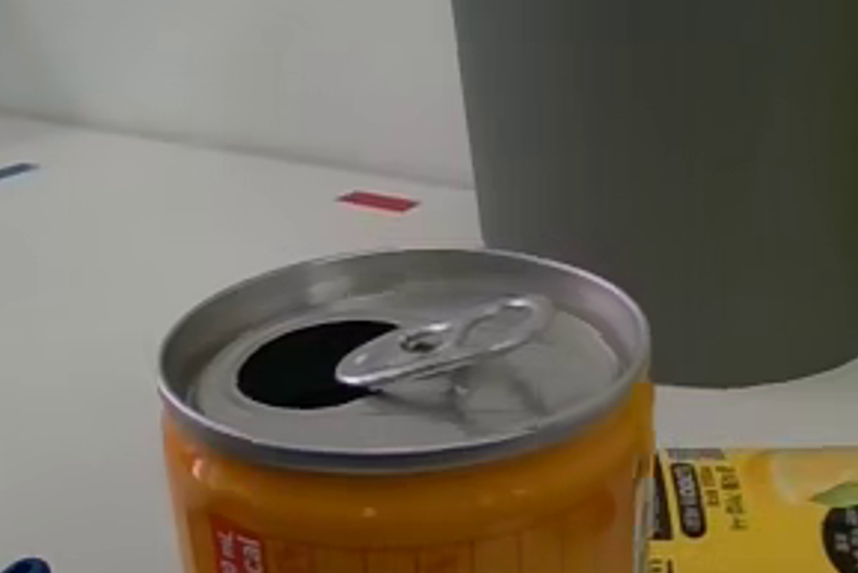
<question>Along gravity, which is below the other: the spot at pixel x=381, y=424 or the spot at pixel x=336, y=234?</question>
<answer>the spot at pixel x=336, y=234</answer>
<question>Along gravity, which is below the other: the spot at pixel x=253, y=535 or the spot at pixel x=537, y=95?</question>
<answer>the spot at pixel x=537, y=95</answer>
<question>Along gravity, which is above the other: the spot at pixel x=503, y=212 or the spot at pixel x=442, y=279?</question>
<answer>the spot at pixel x=442, y=279</answer>
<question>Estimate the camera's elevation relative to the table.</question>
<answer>around 18.6 cm</answer>
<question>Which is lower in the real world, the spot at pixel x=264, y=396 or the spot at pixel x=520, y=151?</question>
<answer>the spot at pixel x=520, y=151</answer>
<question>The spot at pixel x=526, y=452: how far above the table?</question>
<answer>around 13.4 cm</answer>
